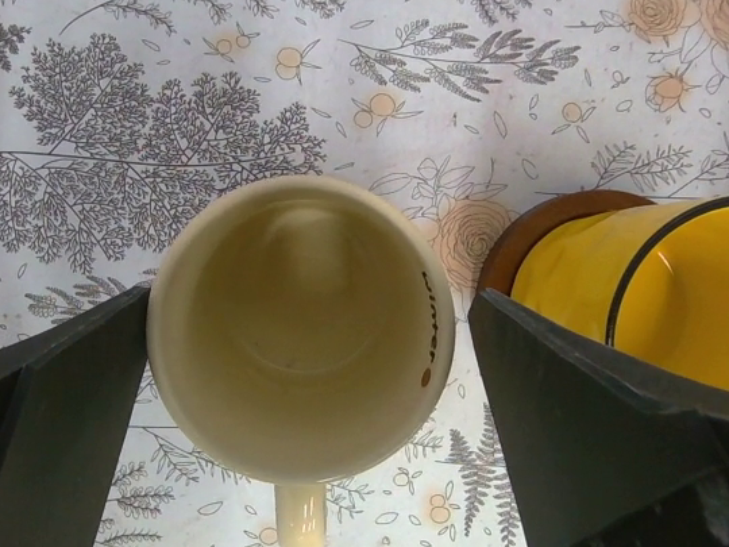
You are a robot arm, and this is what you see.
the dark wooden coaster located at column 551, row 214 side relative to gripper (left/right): right
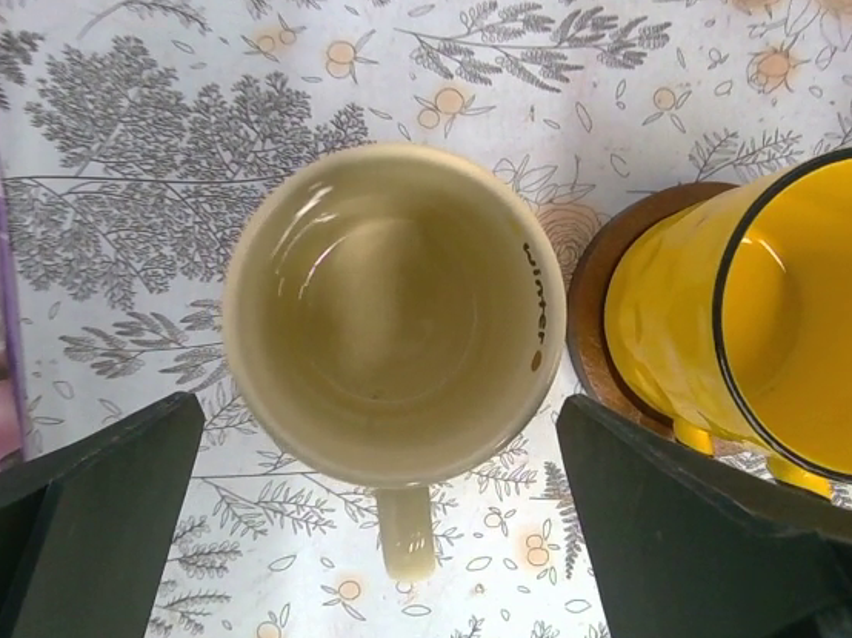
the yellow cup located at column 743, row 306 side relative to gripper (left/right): right
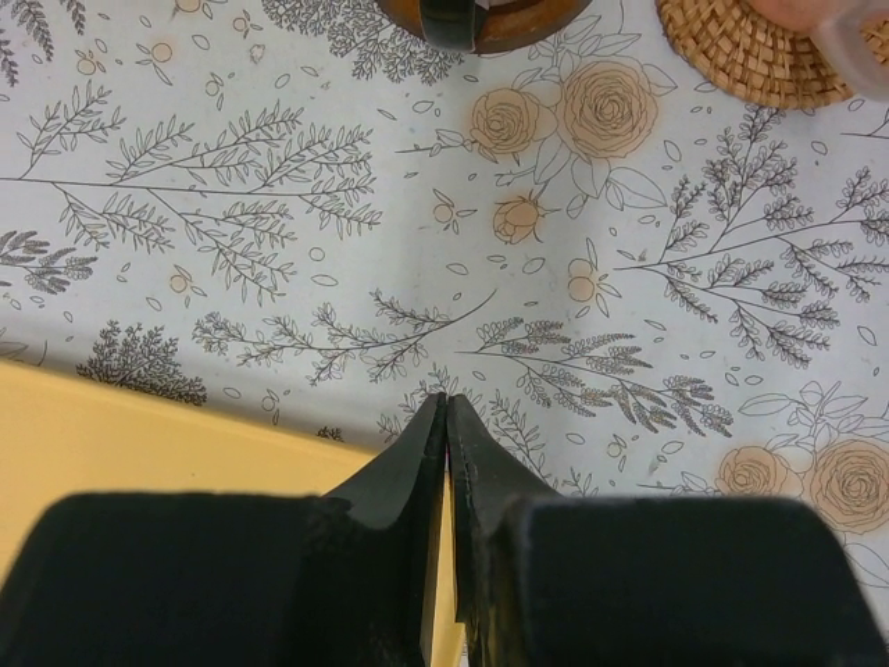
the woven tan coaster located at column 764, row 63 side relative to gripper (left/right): right
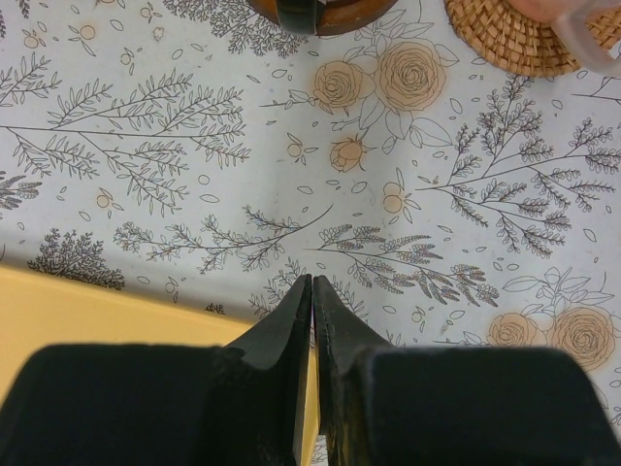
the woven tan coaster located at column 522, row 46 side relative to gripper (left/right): right
